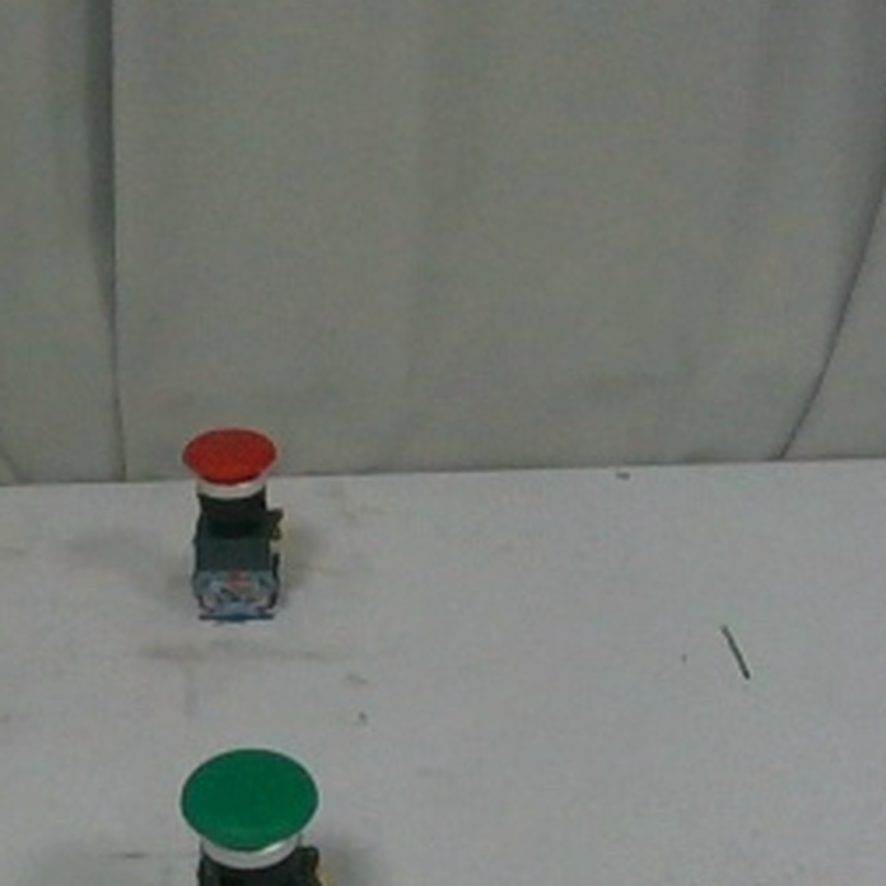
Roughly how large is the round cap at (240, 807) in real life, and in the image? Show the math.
Physical size ≈ 3.7 cm
Edge pixels: (183, 807), (316, 807)
Size in pixels = 316 - 183 = 133 px
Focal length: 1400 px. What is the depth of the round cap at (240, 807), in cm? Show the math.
Distance from the camera = focal length * physical size / size in pixels = 1400 * 3.7 / 133 = 38.9 cm
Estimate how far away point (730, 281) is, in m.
0.638
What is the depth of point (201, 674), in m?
0.569
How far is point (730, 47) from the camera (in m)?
0.574
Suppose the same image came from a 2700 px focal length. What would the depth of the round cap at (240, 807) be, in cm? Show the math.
Distance from the camera = focal length * physical size / size in pixels = 2700 * 3.7 / 133 = 75.1 cm
